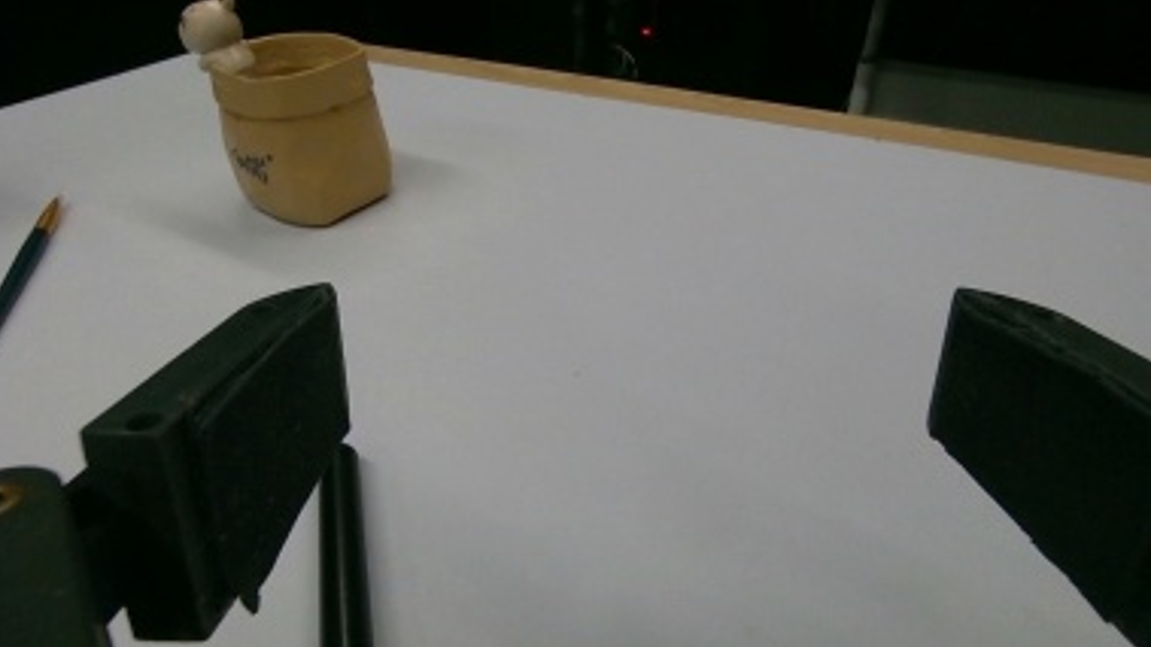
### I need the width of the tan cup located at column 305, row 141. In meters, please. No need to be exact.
0.08 m

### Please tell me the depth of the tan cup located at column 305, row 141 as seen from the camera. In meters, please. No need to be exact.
0.31 m

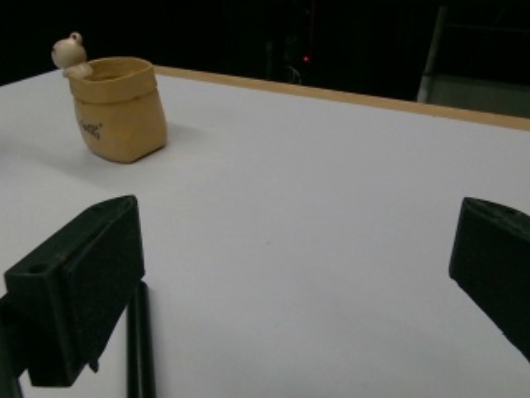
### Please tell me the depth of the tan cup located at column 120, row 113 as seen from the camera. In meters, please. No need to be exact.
0.30 m

